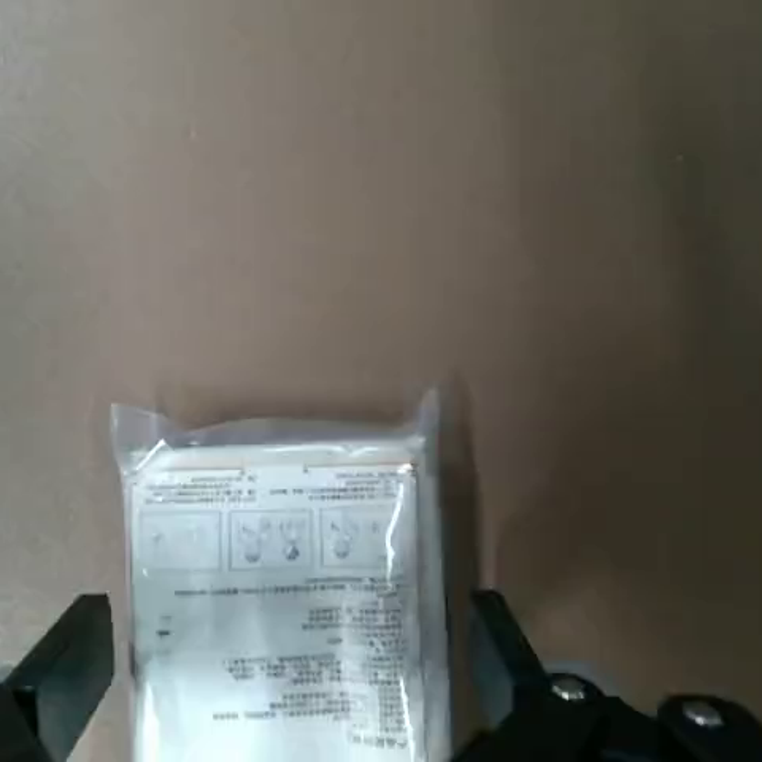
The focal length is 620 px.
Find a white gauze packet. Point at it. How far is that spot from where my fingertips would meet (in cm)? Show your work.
Where the fingertips would meet: at (295, 599), depth ≈ 15.6 cm
White gauze packet: at (278, 619), depth ≈ 13.9 cm
Ahead = object depth − fingertip depth = 13.9 − 15.6 = -1.7 cm
Right of the fingertips ≈ -0.3 cm
Down from the fingertips ≈ -0.1 cm
Total distance = √(ahead² + right² + down²) = √((-1.7)² + (-0.3)² + (-0.1)²) = 1.7 cm
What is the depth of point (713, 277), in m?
0.156
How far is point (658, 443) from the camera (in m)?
0.154
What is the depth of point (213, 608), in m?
0.140
